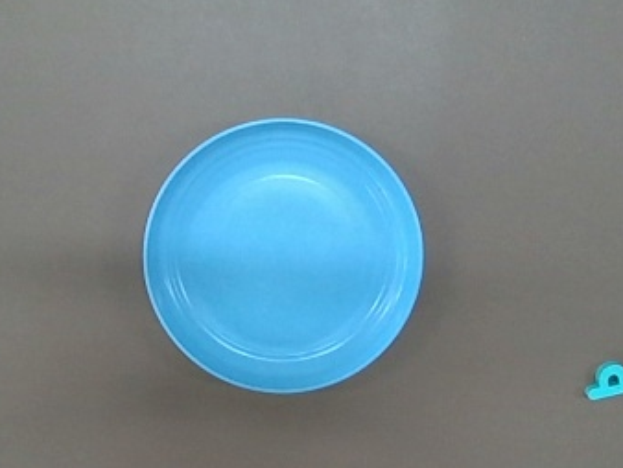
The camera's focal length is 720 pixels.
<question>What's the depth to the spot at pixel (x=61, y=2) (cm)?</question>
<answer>~49.3 centimetres</answer>
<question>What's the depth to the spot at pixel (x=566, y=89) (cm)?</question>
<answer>~52.4 centimetres</answer>
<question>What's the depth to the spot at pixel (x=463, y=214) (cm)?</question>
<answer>~53.2 centimetres</answer>
